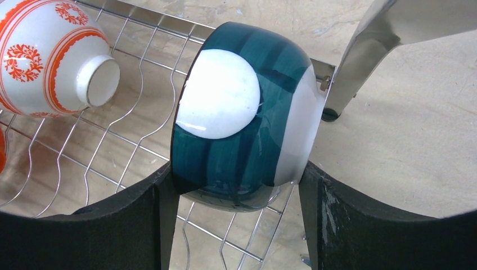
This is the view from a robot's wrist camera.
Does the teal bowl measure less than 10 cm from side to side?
yes
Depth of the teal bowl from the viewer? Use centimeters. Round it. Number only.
11
